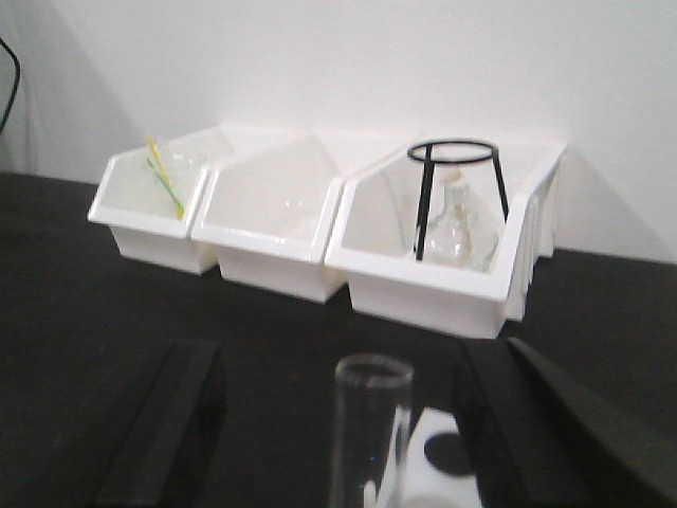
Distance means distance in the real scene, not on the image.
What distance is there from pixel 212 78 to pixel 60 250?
1.027ft

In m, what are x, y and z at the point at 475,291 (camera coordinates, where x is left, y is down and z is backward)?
(-0.100, 0.040, -0.390)

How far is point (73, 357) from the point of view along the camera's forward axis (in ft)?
1.465

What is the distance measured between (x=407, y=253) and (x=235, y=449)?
0.993ft

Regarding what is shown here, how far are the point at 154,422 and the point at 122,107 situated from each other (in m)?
0.879

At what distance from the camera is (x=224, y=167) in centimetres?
54.9

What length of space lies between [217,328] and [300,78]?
1.178 feet

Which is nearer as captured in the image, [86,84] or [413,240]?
[413,240]

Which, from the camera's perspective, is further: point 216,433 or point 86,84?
point 86,84

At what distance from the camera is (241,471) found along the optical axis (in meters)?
0.320

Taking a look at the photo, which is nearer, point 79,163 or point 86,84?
point 86,84

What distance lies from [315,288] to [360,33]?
0.313 m

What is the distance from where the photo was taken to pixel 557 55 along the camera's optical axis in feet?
1.710

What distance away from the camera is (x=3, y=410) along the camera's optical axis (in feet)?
1.271

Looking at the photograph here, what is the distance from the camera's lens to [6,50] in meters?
0.936

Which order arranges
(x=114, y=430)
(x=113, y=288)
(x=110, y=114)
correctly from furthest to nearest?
(x=110, y=114), (x=113, y=288), (x=114, y=430)

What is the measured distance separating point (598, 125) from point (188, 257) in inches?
17.51

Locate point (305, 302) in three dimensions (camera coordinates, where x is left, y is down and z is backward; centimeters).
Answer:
(3.3, 6.1, -49.8)

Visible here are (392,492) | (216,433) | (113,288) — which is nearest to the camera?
(216,433)

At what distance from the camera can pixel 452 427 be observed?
0.222 m

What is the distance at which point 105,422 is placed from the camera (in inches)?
3.27

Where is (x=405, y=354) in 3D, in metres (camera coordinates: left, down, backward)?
(-0.052, 0.092, -0.417)

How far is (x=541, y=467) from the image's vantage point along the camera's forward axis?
0.074m
